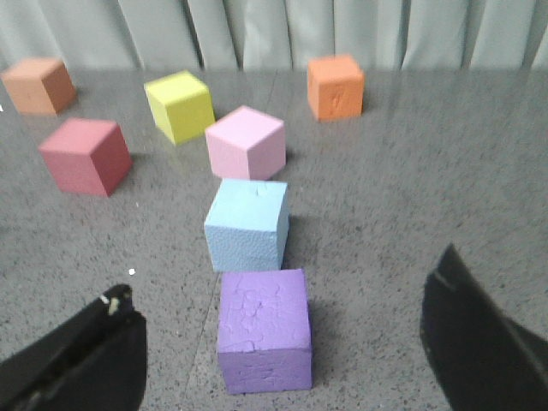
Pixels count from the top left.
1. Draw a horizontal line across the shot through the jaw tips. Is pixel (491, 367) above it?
no
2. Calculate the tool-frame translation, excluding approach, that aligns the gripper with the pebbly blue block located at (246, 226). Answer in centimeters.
left by 2.5 cm, down by 7.0 cm
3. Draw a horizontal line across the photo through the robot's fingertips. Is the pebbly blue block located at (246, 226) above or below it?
above
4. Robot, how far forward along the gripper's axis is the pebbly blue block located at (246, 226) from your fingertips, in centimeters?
approx. 20.8 cm
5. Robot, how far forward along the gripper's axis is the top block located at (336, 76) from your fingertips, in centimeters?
approx. 44.2 cm
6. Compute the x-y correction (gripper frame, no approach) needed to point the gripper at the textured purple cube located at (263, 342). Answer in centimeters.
left by 0.9 cm, down by 10.6 cm
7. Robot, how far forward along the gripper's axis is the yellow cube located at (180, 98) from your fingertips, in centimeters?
approx. 41.1 cm
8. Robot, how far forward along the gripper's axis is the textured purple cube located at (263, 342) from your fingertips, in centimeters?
approx. 11.5 cm
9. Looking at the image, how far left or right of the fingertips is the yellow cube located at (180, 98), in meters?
left by 0.114 m
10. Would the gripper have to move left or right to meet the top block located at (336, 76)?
right
